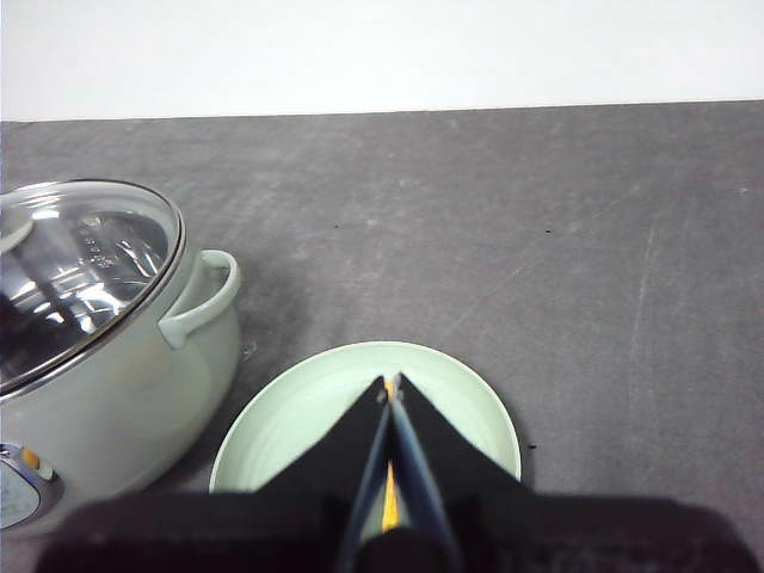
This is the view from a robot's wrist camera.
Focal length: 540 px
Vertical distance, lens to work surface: 13.2 in.
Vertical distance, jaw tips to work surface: 9.0 in.
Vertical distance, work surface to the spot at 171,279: 5.3 in.
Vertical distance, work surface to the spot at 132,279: 2.9 in.
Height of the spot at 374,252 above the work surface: 0.0 in.
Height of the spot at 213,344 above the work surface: 3.0 in.
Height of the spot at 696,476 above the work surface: 0.0 in.
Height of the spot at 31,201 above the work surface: 5.6 in.
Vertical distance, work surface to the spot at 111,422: 3.5 in.
